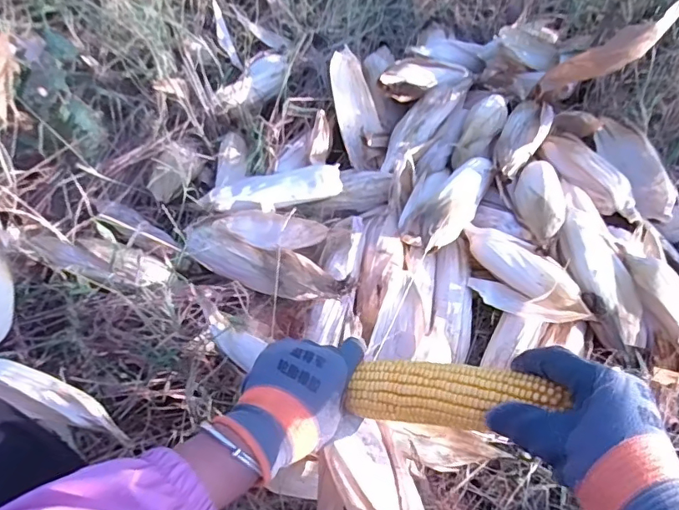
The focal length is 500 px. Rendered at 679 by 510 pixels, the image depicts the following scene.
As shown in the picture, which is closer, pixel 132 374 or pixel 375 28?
pixel 132 374

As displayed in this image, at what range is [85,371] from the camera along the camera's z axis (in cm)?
70.2

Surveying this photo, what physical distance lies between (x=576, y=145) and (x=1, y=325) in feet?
2.759

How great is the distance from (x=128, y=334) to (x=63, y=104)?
1.598 feet

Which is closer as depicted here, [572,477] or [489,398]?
[572,477]

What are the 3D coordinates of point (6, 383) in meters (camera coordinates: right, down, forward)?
(-0.332, 0.129, 0.532)

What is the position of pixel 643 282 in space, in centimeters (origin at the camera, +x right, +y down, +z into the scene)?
(43.3, 3.9, 67.1)

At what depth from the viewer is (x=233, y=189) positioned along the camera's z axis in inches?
31.61

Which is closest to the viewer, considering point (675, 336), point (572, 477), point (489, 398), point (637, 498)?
point (637, 498)

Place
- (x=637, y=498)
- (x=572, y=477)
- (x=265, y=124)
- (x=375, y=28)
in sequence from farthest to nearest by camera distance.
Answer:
(x=375, y=28) → (x=265, y=124) → (x=572, y=477) → (x=637, y=498)

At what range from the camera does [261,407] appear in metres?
0.390

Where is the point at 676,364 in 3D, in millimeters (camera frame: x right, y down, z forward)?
(473, 155, 658)

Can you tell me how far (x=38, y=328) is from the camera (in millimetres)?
775

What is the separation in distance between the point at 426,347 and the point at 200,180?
1.668ft

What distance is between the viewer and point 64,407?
0.532 meters

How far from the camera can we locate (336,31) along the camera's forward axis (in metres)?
1.041

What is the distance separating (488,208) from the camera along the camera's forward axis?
0.774 metres

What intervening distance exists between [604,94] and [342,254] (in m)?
0.588

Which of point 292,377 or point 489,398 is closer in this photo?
point 489,398

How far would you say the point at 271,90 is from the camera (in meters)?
0.986

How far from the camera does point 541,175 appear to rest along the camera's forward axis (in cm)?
76.4

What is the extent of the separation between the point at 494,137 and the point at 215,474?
704 millimetres

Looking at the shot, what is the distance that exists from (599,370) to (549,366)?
0.120ft
